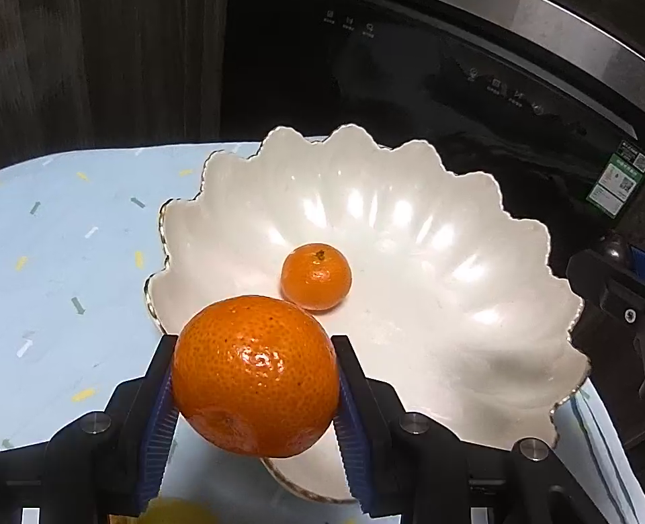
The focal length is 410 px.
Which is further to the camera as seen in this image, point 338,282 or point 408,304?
point 408,304

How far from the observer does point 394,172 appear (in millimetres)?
334

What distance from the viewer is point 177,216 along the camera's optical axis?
23.7cm

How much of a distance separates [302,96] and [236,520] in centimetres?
51.1

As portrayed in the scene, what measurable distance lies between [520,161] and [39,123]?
578 mm

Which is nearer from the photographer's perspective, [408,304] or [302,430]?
[302,430]

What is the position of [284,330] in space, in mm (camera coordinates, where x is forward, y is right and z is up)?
(93, -8, -16)

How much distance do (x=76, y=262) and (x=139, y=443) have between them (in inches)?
9.87

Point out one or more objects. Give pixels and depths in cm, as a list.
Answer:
- white scalloped bowl (427, 221): 33.3 cm
- light blue patterned cloth (4, 295): 23.0 cm
- appliance (427, 66): 42.2 cm
- small mandarin (316, 276): 26.0 cm

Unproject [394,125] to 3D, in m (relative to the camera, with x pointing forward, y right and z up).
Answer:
(0.495, 0.095, 0.168)

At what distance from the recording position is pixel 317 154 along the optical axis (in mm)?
321

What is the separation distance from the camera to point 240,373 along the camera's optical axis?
0.085m

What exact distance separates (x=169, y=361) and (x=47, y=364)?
18.1cm

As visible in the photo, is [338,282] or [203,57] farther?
[203,57]

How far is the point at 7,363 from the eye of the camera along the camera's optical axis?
20.0 centimetres

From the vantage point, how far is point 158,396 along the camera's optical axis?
0.082m

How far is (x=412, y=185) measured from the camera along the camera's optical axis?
334mm

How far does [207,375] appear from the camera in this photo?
85 millimetres
